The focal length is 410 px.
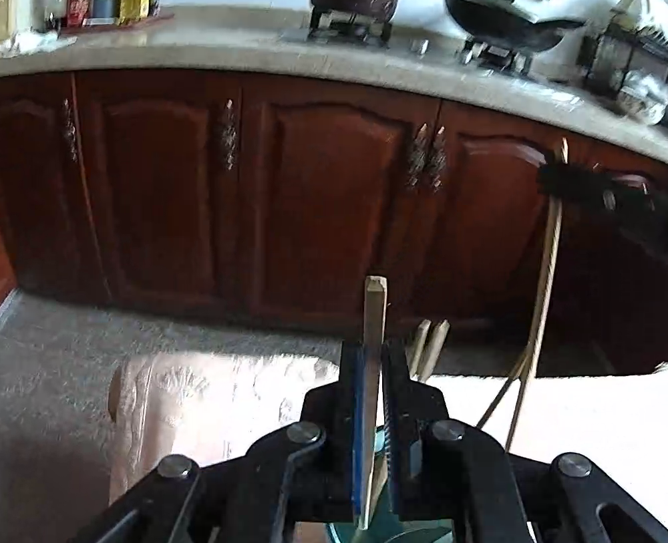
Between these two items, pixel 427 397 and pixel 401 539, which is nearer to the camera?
pixel 427 397

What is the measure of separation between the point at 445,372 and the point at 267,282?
58.2 centimetres

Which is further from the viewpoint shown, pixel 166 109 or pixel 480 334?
pixel 480 334

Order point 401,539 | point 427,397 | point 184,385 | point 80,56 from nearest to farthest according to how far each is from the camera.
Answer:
1. point 427,397
2. point 401,539
3. point 184,385
4. point 80,56

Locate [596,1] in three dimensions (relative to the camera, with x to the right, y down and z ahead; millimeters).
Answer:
(914, -949, 987)

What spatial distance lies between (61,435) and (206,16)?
49.41 inches

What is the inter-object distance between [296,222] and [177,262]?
347 millimetres

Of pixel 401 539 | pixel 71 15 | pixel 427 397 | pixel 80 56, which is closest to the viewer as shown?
pixel 427 397

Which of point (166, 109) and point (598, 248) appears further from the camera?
point (598, 248)

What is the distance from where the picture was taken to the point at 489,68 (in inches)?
34.00

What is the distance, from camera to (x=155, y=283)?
3.520 feet

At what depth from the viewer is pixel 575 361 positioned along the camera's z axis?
4.007 feet

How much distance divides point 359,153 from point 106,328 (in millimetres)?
907

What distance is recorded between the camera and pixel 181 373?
402 millimetres

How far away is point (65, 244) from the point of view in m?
0.987

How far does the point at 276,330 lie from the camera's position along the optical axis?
1225 millimetres

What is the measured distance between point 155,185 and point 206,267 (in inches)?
10.16

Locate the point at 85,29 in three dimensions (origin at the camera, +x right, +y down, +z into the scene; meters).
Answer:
(-0.706, -0.649, 0.833)

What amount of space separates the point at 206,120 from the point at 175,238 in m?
0.327

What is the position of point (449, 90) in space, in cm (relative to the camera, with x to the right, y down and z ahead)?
(22.2, -35.4, 72.4)

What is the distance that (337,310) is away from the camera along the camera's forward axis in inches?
44.45

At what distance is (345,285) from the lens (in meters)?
1.069

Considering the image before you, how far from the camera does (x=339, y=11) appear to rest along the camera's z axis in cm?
81.6
